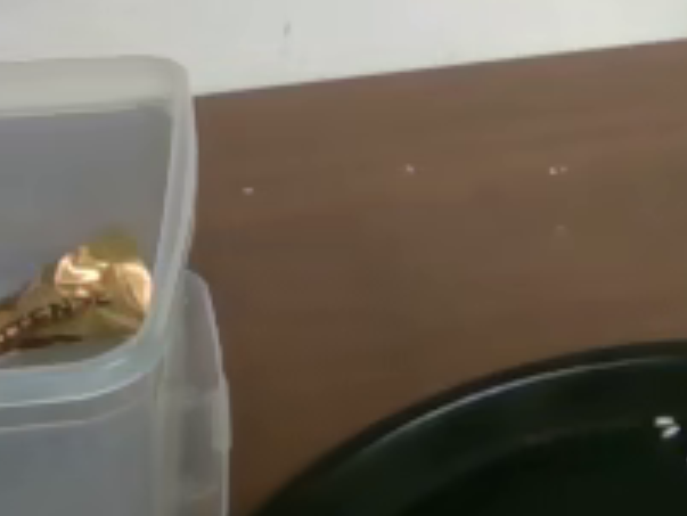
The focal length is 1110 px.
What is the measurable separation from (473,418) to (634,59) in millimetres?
380

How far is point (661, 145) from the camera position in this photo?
1.865 ft

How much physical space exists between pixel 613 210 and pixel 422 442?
8.24 inches

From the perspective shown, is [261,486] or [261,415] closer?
[261,486]

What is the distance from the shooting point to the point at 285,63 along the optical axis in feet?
2.107

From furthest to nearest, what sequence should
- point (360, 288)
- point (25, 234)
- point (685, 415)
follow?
point (360, 288), point (25, 234), point (685, 415)

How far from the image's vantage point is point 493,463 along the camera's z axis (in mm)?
354

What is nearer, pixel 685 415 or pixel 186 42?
pixel 685 415

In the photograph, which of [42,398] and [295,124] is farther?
[295,124]

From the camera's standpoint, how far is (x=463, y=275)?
0.469m

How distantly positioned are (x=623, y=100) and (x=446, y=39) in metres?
0.113

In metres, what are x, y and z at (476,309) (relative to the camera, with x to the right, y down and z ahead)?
(0.054, 0.021, 0.447)

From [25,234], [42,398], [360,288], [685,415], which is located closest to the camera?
[42,398]

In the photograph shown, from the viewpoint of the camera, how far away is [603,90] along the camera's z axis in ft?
2.055

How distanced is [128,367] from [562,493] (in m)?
0.161

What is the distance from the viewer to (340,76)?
653mm

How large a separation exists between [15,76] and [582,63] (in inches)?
14.99

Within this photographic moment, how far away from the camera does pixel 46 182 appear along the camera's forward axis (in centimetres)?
40.7

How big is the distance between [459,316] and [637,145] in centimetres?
18.3

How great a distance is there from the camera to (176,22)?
2.018 feet

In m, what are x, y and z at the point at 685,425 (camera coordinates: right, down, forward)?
(0.116, 0.057, 0.370)

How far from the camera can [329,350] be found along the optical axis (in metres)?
0.428

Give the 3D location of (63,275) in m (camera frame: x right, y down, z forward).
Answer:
(-0.102, 0.006, 0.412)
